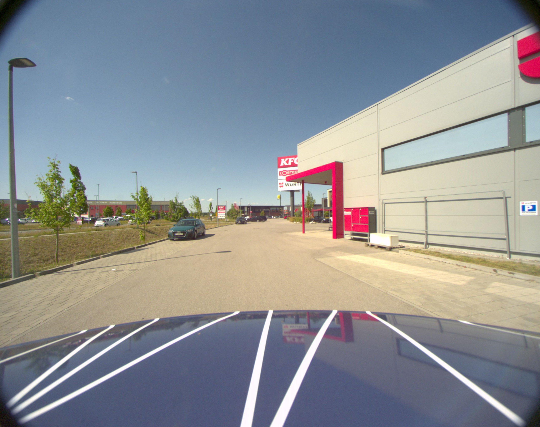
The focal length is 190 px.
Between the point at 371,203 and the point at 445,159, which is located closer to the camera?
the point at 445,159

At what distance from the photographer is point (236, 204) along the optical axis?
67.5 m

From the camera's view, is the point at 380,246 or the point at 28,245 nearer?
the point at 380,246

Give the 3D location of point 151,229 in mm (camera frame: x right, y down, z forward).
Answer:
(-15767, 1879, 25056)

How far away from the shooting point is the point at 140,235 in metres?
21.8

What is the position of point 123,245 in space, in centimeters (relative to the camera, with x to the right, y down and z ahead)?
(-1384, 281, 1772)

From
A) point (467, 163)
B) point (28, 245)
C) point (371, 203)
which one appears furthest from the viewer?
point (28, 245)

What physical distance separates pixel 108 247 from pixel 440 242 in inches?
877

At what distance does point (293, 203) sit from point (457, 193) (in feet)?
172

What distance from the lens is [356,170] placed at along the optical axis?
394 inches

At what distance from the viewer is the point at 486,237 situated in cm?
588

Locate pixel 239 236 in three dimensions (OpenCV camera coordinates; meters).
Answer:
(-2.41, 1.62, 14.50)

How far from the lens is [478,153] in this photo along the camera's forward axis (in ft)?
20.3

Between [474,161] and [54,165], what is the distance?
61.0ft

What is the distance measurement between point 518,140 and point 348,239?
22.3 feet

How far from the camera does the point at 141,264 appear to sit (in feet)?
23.0

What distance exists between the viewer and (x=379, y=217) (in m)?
9.02

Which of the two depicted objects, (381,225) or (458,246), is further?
(381,225)

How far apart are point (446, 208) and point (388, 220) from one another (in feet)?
6.93

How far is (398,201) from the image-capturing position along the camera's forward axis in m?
8.21

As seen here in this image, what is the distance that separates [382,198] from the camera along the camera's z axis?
8869 mm

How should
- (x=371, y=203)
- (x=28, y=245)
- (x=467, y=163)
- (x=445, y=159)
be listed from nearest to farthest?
(x=467, y=163), (x=445, y=159), (x=371, y=203), (x=28, y=245)

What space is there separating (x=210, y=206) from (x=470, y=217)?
63420mm
